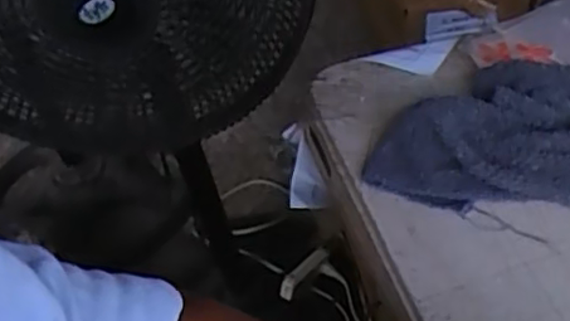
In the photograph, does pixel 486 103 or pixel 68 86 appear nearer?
pixel 486 103

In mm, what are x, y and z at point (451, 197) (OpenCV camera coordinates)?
(98, 22, 419)

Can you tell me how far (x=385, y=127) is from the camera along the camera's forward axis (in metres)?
0.47

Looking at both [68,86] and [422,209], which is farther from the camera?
[68,86]

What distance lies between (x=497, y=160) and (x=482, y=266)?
0.224 ft

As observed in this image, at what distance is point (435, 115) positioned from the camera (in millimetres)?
447

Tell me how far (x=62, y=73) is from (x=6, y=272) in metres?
0.56

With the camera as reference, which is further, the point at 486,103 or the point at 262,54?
the point at 262,54

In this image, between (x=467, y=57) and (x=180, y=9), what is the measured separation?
1.063 feet

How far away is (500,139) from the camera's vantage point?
16.72 inches

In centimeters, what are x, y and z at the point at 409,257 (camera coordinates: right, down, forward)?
(6.9, 5.4, 39.8)

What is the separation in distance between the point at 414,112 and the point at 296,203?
120 mm

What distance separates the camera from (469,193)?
1.370ft

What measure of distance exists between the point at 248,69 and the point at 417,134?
46.0 cm

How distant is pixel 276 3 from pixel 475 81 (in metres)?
0.37

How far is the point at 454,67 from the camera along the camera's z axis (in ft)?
1.73

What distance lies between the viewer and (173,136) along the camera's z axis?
0.88 m

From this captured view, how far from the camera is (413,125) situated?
449 millimetres

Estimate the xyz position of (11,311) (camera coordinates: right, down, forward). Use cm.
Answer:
(-8.3, 4.7, 24.4)

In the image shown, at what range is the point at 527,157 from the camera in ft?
1.33

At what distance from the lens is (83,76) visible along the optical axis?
773 mm
